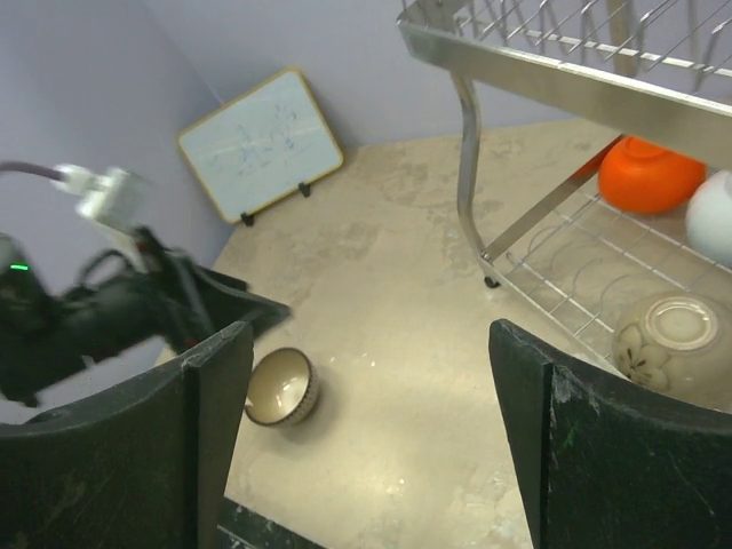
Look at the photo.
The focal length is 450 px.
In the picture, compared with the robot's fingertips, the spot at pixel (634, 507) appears lower.
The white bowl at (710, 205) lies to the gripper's right.
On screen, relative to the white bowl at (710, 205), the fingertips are lower.
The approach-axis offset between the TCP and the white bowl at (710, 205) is 25cm.
